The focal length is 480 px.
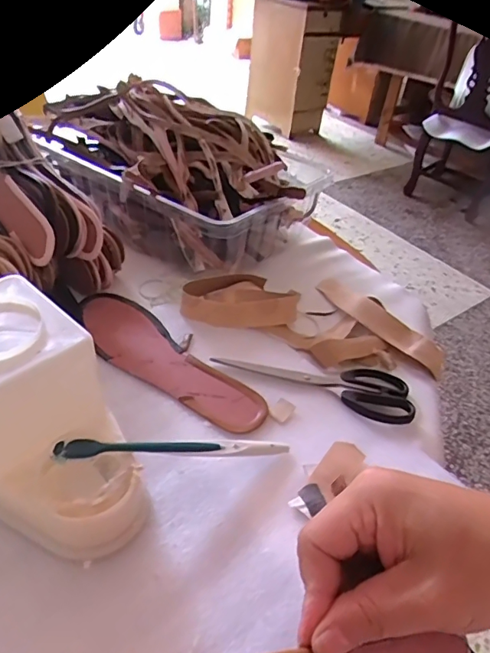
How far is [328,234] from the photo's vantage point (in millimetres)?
745

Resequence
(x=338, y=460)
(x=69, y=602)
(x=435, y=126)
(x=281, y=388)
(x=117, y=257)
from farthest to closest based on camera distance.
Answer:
(x=435, y=126)
(x=117, y=257)
(x=281, y=388)
(x=338, y=460)
(x=69, y=602)

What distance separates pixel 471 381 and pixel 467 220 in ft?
4.008

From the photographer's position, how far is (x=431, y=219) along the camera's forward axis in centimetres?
233.8

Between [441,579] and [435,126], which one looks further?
[435,126]

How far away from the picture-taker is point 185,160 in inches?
24.08

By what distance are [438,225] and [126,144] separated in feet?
6.619

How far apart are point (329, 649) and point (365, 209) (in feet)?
7.685

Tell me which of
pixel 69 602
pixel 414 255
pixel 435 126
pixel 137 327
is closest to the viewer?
pixel 69 602

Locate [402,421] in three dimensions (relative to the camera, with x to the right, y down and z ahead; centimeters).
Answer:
(14.8, 9.0, 45.3)

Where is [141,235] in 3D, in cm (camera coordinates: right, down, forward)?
(-13.7, -12.1, 63.5)

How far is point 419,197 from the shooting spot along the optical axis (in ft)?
8.168

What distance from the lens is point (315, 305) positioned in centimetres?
60.9

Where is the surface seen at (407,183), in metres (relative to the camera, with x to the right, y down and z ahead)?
(0.848, -0.744, 2.506)

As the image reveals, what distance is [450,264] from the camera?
6.863 feet

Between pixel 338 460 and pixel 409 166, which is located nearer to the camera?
pixel 338 460

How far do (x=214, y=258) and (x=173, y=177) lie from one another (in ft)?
0.390

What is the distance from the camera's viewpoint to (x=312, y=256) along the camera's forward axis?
26.56 inches

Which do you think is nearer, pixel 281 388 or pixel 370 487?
pixel 370 487

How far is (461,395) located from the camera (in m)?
1.453

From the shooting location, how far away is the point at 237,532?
14.04 inches

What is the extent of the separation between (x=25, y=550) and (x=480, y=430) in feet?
4.340

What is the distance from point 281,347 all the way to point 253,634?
28.1cm
